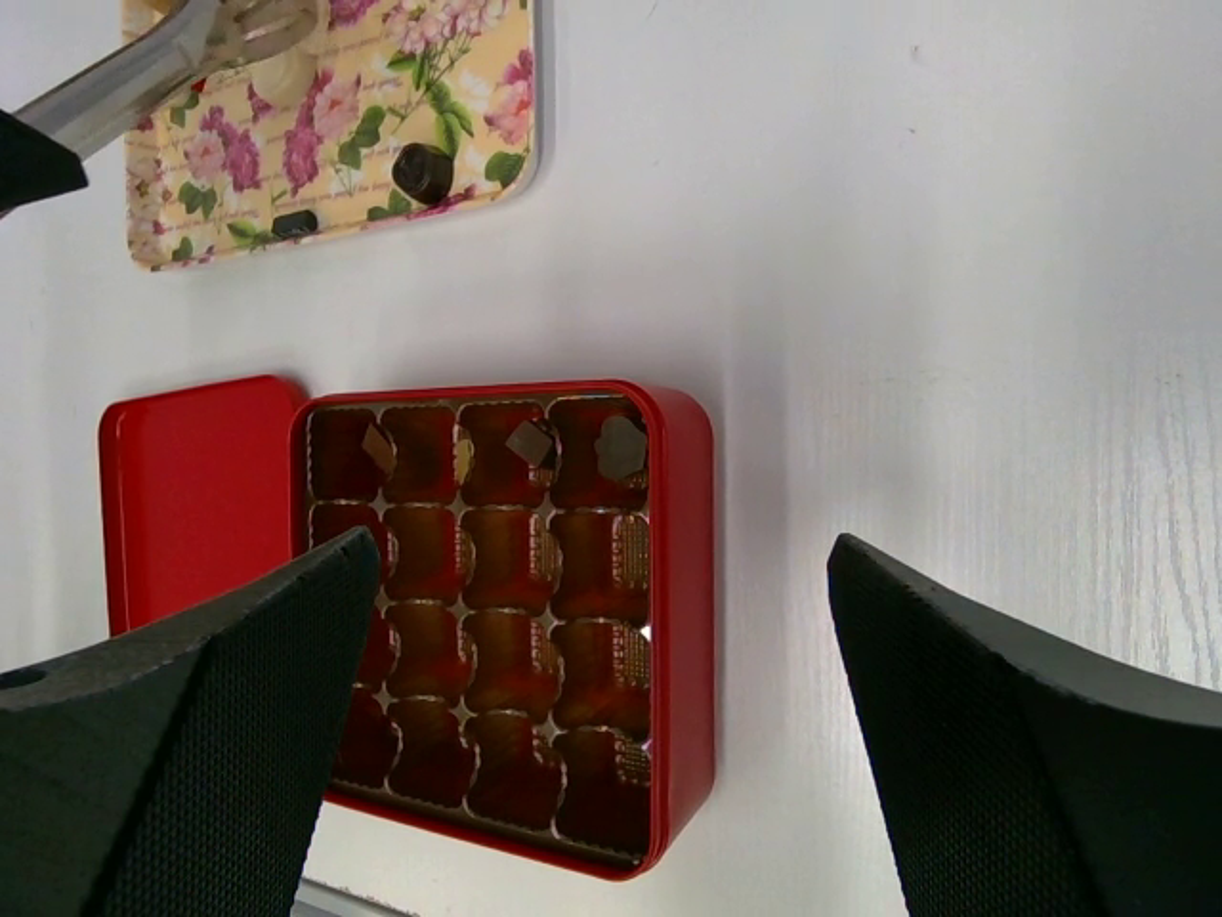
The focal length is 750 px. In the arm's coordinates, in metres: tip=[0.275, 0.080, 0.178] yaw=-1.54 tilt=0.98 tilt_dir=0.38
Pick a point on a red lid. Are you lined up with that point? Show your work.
Red lid: pixel (197, 526)
Going straight down, the gripper lands at: (797, 511)
Gap right in the picture ≈ -0.367 m
Gap up in the picture ≈ -0.020 m
Picture right, in the arm's axes = (cos(yaw), sin(yaw)) = (cos(-1.54), sin(-1.54)) = (0.031, -1.000)
Picture up, in the arm's axes = (-sin(yaw), cos(yaw)) = (1.000, 0.031)
Move = gap right × picture right + gap up × picture up = -0.367 × (0.031, -1.000) + (-0.020) × (1.000, 0.031) = (-0.031, 0.366) m
Target = tip + move = (0.275, 0.080) + (-0.031, 0.366) = (0.244, 0.446) m
Distance to move = √((-0.031)² + 0.366²) = 0.367 m
Lined up (within 0.02 m)? 0.367 ≥ 0.02, so no
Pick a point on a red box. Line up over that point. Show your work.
Red box: pixel (210, 467)
Going straight down, the gripper lands at: (797, 511)
Gap right in the picture ≈ -0.352 m
Gap up in the picture ≈ 0.017 m
Picture right, in the arm's axes = (cos(yaw), sin(yaw)) = (cos(-1.54), sin(-1.54)) = (0.031, -1.000)
Picture up, in the arm's axes = (-sin(yaw), cos(yaw)) = (1.000, 0.031)
Move = gap right × picture right + gap up × picture up = -0.352 × (0.031, -1.000) + 0.017 × (1.000, 0.031) = (0.006, 0.353) m
Target = tip + move = (0.275, 0.080) + (0.006, 0.353) = (0.281, 0.433) m
Distance to move = √(0.006² + 0.353²) = 0.353 m
Lined up already (within 0.02 m)? 0.353 ≥ 0.02, so no
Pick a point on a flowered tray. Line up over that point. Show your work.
Flowered tray: pixel (413, 71)
Going straight down, the gripper lands at: (797, 511)
Gap right in the picture ≈ -0.187 m
Gap up in the picture ≈ 0.215 m
Picture right, in the arm's axes = (cos(yaw), sin(yaw)) = (cos(-1.54), sin(-1.54)) = (0.031, -1.000)
Picture up, in the arm's axes = (-sin(yaw), cos(yaw)) = (1.000, 0.031)
Move = gap right × picture right + gap up × picture up = -0.187 × (0.031, -1.000) + 0.215 × (1.000, 0.031) = (0.209, 0.194) m
Target = tip + move = (0.275, 0.080) + (0.209, 0.194) = (0.484, 0.274) m
Distance to move = √(0.209² + 0.194²) = 0.285 m
Lined up already (within 0.02 m)? 0.285 ≥ 0.02, so no
